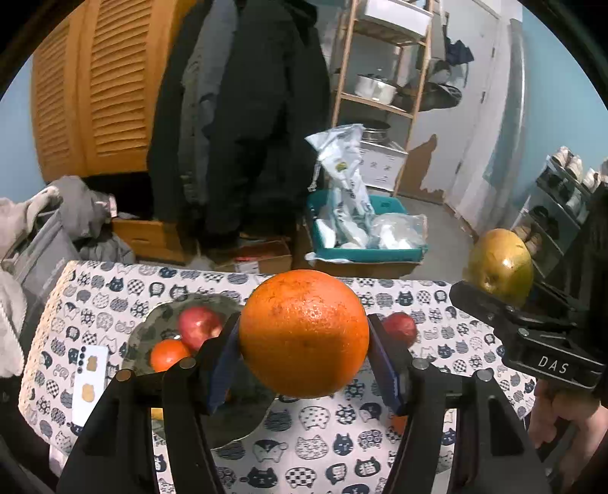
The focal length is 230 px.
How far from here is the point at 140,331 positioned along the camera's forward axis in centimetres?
29.9

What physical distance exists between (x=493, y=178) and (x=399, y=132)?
103.0 centimetres

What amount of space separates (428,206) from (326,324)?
1990mm

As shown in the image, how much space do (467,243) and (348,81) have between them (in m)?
1.388

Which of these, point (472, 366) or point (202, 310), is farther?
point (472, 366)

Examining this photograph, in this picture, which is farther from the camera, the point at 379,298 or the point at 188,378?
the point at 379,298

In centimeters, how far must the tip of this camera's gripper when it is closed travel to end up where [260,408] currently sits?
20.2

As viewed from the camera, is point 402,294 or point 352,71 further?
point 352,71

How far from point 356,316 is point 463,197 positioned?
2057mm

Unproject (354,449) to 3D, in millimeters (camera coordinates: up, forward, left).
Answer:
(-272, 239, -74)

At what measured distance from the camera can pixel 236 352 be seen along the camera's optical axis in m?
0.095

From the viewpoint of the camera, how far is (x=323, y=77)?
0.602m

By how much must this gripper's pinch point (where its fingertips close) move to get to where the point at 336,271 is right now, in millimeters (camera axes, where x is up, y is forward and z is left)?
(-6, 496, -93)

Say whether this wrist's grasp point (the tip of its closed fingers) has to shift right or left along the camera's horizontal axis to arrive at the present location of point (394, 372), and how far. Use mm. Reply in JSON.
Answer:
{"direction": "right", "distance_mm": 31}

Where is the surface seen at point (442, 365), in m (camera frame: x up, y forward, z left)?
(-0.218, 0.365, -0.279)

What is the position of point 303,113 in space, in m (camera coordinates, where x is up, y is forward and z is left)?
(0.364, 0.514, -0.004)

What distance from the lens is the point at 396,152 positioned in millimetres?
716

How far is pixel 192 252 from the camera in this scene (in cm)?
89.8

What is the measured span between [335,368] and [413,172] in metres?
1.892

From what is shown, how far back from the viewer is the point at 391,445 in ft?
0.798

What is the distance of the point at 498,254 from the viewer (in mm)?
113

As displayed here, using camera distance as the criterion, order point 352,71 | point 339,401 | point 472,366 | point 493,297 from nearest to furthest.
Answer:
point 493,297, point 339,401, point 472,366, point 352,71

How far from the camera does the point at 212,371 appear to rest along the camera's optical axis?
0.068 metres

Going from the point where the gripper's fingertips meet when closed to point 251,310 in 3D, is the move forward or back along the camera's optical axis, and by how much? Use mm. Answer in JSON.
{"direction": "back", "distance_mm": 36}

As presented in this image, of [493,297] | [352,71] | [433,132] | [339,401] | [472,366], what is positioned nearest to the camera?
[493,297]

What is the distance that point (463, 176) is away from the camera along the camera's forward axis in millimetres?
1521

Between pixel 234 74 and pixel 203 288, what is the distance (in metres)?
0.468
